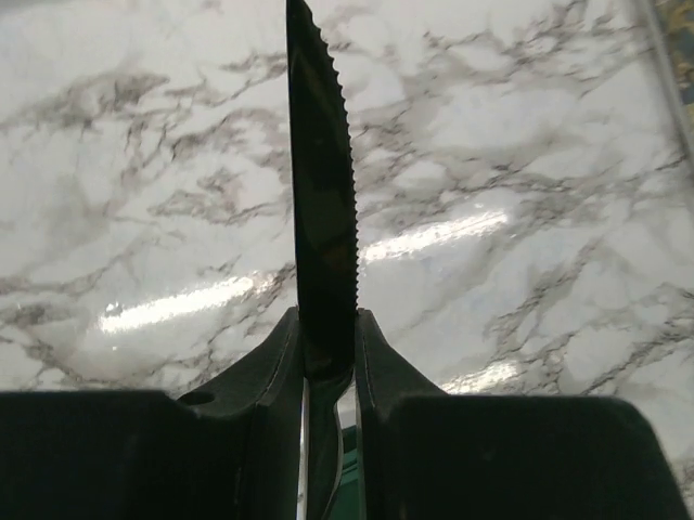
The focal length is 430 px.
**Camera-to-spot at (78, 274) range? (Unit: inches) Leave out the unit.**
12.1

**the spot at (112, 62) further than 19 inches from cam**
No.

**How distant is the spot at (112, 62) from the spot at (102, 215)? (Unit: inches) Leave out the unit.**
4.5

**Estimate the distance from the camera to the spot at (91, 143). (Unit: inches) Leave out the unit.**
12.2

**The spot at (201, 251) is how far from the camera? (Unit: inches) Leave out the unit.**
12.5

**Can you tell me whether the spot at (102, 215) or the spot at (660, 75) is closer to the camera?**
spot at (102, 215)

